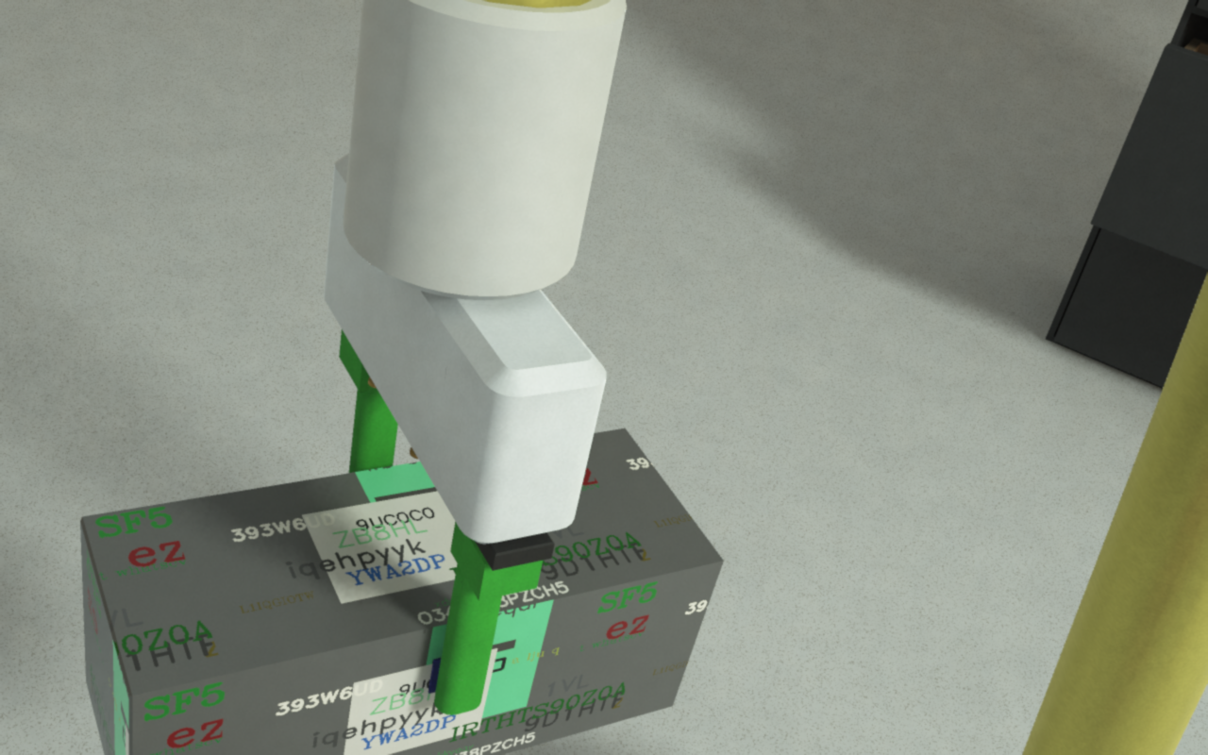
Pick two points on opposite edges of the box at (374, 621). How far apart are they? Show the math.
Real span ≈ 19.9 cm
Opposite edges: (86, 669), (721, 565)
Apparent span = √((721 - 86)² + (669 - 565)²) = 643 px
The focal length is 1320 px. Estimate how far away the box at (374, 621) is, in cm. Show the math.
Depth = focal length × real span / apparent span = 1320 × 19.9 / 643 = 40.9 cm
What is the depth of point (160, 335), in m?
1.065
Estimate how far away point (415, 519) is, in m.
0.412
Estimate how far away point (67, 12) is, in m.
1.572
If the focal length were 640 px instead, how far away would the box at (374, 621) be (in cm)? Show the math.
Depth = focal length × real span / apparent span = 640 × 19.9 / 643 = 19.8 cm
